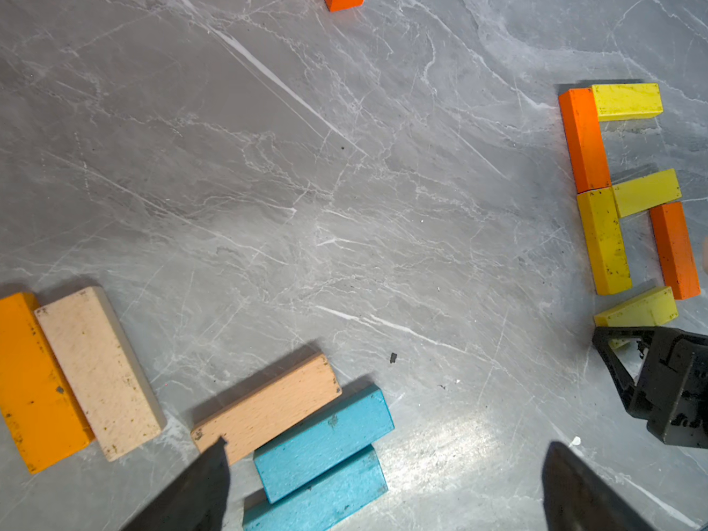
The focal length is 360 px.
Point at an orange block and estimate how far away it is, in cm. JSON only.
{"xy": [666, 216], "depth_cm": 35.8}
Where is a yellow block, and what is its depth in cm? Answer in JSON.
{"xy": [599, 214], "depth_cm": 32.9}
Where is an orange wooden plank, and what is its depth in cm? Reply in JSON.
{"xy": [48, 424], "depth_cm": 19.3}
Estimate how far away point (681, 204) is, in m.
0.387
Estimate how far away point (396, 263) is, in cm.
27.8
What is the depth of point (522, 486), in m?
0.295
